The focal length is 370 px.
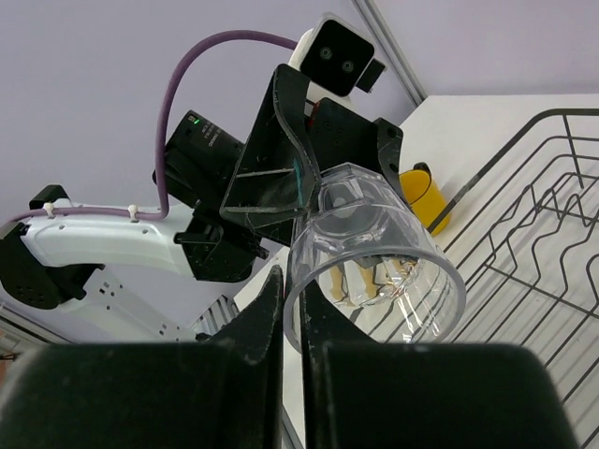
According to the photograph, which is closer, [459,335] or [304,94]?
[304,94]

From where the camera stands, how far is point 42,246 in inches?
14.83

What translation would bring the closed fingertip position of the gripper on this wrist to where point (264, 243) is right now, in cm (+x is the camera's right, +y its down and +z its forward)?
(-8.3, 2.6, 79.3)

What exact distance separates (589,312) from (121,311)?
551 millimetres

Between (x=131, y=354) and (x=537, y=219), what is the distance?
57.4 cm

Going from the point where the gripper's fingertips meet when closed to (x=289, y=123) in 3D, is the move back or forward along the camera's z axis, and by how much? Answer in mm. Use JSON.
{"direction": "forward", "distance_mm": 37}

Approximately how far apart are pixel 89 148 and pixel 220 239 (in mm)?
554

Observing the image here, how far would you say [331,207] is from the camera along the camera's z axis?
0.149 m

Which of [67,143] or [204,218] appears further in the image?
[67,143]

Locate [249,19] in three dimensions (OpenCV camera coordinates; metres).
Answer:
(-0.101, -0.433, 0.761)

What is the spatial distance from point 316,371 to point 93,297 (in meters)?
0.495

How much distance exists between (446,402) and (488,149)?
71.6 centimetres

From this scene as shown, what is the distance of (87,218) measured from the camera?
14.86 inches

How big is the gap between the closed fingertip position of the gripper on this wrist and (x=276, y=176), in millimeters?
58

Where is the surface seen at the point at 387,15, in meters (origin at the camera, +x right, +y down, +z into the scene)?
(0.204, -0.474, 0.818)

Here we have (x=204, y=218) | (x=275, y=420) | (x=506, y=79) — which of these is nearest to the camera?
(x=275, y=420)

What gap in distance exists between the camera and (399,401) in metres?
0.031

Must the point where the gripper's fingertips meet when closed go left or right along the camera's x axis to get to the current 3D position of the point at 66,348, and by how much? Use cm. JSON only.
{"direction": "left", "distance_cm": 2.0}

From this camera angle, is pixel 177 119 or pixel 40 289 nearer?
pixel 40 289

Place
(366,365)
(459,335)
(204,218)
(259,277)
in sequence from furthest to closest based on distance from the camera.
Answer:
1. (259,277)
2. (459,335)
3. (204,218)
4. (366,365)

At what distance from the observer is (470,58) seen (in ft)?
2.400

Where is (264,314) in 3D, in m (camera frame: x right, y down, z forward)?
(-0.009, 0.023, 0.096)

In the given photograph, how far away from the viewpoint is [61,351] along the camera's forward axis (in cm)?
3.4

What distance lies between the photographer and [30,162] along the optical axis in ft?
2.275

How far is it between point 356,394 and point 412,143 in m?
0.851

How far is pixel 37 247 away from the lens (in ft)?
1.238

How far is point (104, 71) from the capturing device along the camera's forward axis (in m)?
0.693
